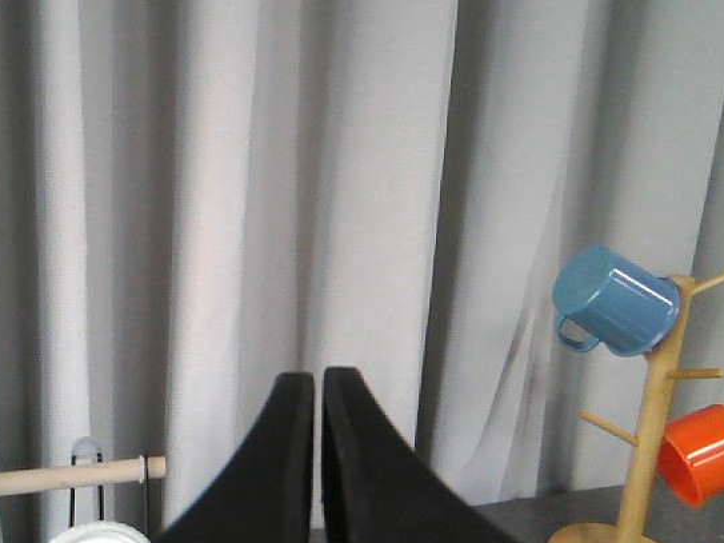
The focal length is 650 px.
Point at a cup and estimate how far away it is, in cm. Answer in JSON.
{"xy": [620, 303], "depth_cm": 51.2}
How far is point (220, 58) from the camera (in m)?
0.50
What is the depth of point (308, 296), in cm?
61.7
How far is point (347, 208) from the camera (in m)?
0.59
